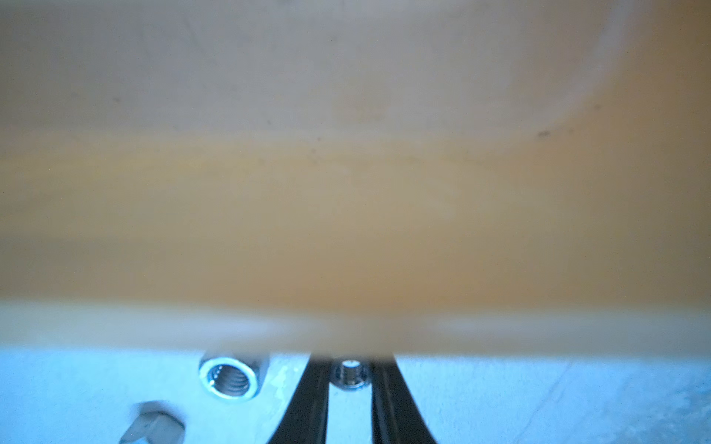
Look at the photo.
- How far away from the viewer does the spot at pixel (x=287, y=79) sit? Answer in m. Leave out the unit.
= 0.075
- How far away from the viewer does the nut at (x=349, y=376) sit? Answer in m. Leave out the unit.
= 0.086
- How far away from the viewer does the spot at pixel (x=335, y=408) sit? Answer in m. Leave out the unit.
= 0.121
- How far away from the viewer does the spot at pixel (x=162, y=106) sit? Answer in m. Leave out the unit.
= 0.080
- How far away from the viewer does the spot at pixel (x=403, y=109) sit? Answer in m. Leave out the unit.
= 0.078
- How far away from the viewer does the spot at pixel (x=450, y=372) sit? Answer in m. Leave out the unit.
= 0.112
